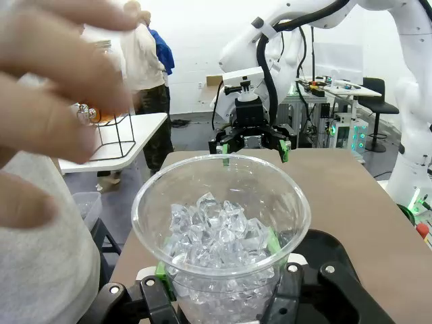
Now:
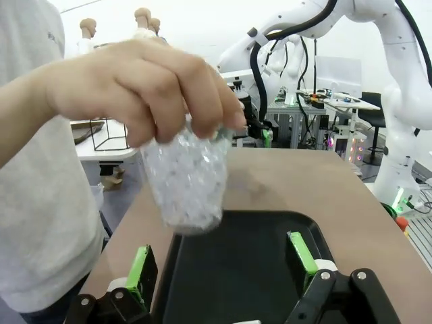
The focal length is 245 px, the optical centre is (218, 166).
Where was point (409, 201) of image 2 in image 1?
[425, 201]
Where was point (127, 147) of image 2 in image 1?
[123, 155]
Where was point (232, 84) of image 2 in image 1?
[239, 85]
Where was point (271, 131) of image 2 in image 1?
[287, 141]
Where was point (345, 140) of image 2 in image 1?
[347, 128]
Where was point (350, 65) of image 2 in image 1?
[350, 52]
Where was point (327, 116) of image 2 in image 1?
[328, 104]
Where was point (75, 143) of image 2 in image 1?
hidden
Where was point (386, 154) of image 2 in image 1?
[402, 152]
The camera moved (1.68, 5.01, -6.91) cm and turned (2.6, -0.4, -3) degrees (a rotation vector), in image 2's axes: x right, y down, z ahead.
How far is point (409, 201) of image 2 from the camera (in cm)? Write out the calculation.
In image 1: (425, 201)
Lens distortion: too large to triangulate
Depth by eye ~ 59.7 cm
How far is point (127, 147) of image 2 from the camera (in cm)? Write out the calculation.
In image 1: (123, 155)
Lens distortion: too large to triangulate
Depth by eye ~ 81.2 cm
